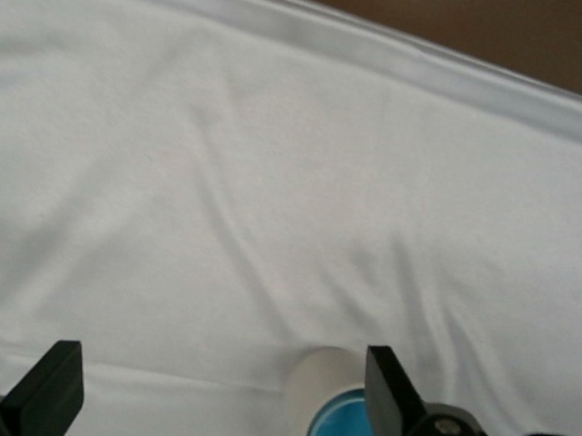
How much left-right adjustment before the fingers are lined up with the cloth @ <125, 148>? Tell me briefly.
Best guess: 10.2 cm to the left.
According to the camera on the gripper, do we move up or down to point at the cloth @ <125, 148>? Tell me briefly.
Up, in the camera frame.
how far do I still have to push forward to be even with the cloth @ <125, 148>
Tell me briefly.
25.7 cm ahead.
